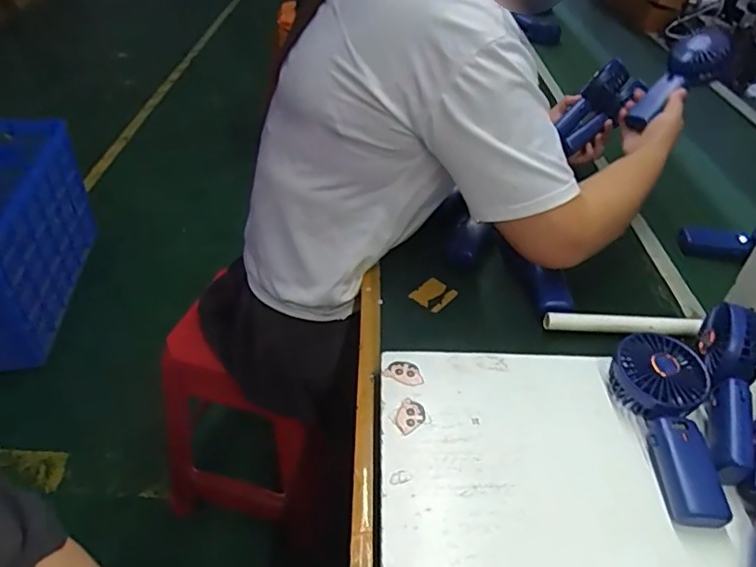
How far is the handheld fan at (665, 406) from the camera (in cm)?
51.2
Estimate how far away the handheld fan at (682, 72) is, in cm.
79.5
